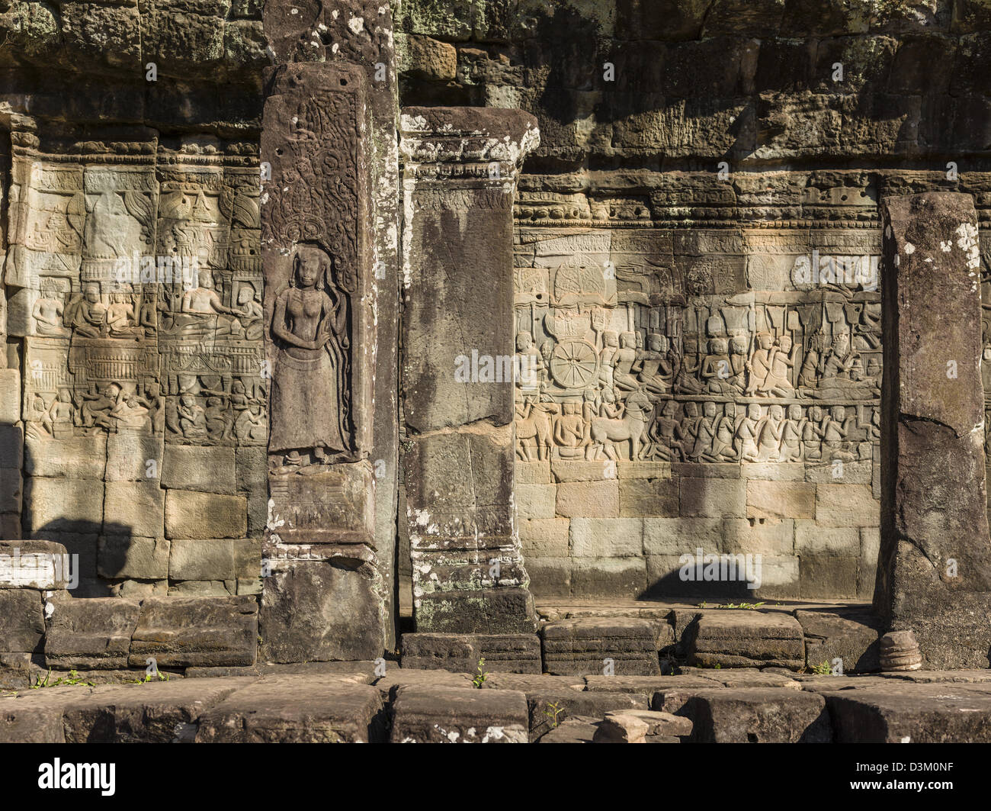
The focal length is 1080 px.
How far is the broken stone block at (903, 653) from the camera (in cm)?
653.9
